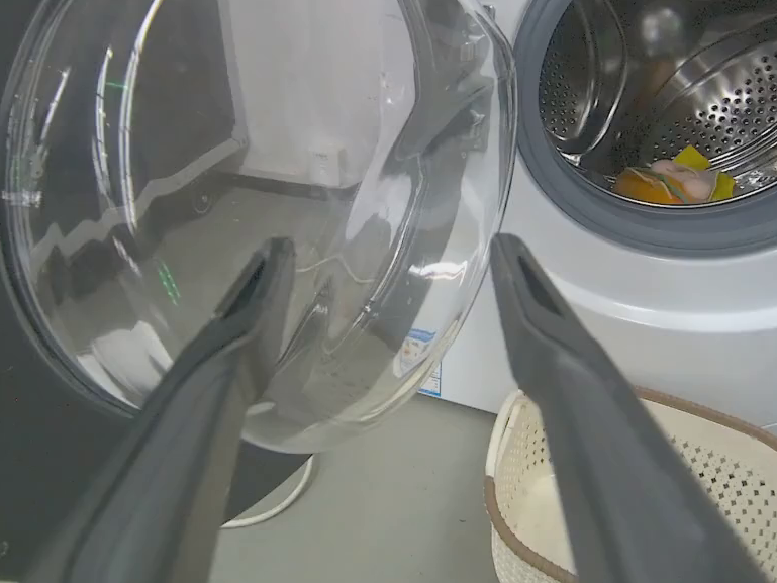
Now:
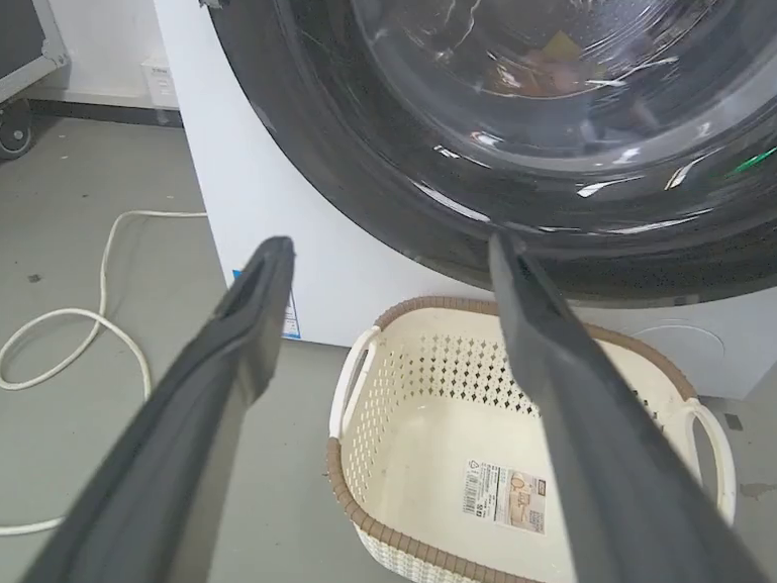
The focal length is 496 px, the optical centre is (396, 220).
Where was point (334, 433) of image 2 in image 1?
[490, 473]
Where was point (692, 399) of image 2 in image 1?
out of view
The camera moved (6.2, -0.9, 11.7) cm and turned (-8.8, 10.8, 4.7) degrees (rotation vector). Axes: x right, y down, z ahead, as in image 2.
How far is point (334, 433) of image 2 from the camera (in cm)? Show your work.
In image 1: (490, 473)
Lens distortion: small
With the camera's turn undone = (490, 473) rotated by (8.8, -10.8, -4.7) degrees = (408, 375)
Parallax in x = 408 − 334 = 74 px
Pixels from centre = 408 − 396 = 12 px
Depth = (focal length × move right − pixels from centre × move ahead) / parallax = (496 × 6.2 − 12 × 11.7) / 74 = (3075.2 − 140.4) / 74 = 2934.8 / 74 = 39.7 cm
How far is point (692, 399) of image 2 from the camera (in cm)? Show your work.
In image 1: out of view, so can't triangulate
Depth by eye ≈ 41.9 cm
